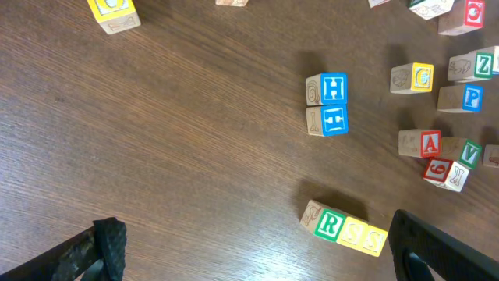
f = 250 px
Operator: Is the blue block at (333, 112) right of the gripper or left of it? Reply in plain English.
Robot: Relative to my fingers, the blue block at (333, 112) is on my right.
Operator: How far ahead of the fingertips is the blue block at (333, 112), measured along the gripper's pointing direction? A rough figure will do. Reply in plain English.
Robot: Along the tool axis, the blue block at (333, 112) sits beyond the tool tip by 172 mm.
